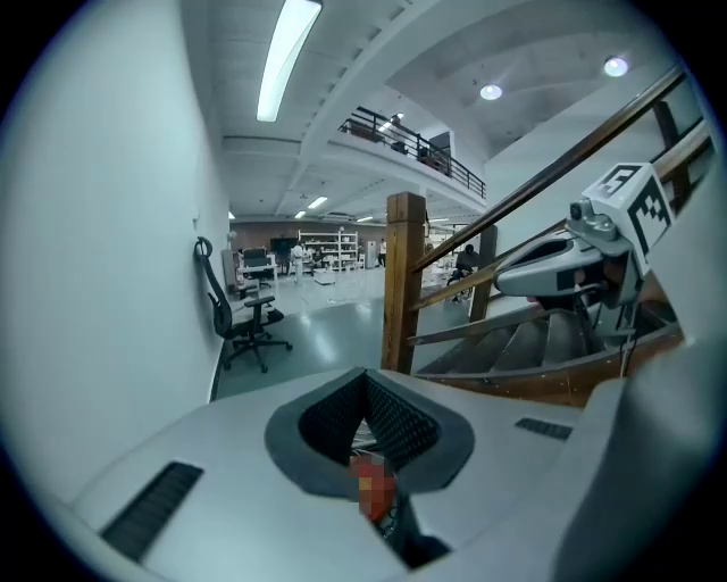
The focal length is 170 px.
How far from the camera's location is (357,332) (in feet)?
6.96

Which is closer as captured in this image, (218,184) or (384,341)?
(384,341)

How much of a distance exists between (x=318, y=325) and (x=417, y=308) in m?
1.71

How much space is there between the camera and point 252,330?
48.70 inches

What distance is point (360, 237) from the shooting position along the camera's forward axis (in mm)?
6182

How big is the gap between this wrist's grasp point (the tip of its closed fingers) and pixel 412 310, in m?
0.88

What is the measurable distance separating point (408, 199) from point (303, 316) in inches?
90.31

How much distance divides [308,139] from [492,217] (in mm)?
2396

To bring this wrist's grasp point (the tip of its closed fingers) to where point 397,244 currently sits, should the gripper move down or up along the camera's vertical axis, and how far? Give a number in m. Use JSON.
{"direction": "up", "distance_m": 0.280}

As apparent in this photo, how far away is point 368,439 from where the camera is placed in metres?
0.80

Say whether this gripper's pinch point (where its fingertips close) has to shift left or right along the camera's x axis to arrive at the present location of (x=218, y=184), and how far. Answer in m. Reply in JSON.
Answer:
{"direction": "left", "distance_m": 1.915}

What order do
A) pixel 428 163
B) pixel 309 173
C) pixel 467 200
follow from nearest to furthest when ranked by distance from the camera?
pixel 309 173 → pixel 428 163 → pixel 467 200

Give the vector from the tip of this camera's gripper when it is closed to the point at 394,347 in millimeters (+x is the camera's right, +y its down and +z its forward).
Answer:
(184, 313, 900)

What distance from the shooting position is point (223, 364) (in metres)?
1.27

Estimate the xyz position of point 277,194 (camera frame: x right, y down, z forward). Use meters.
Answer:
(-2.407, -2.611, 4.170)

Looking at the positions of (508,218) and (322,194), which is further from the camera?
(322,194)

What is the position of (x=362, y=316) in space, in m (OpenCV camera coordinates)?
(-0.009, 0.445, 2.611)

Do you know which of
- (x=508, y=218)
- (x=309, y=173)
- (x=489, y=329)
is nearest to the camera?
(x=489, y=329)

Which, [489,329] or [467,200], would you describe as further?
[467,200]

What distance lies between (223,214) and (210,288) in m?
1.45

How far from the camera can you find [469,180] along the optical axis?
4796 mm

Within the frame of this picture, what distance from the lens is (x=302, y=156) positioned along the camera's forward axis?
2.08m

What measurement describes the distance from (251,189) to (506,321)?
5.14 m

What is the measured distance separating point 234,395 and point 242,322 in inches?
22.69

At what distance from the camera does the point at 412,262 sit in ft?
2.88

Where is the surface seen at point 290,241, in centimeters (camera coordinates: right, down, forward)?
(-272.3, -172.2, 596.3)

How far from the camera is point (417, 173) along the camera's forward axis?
3.20m
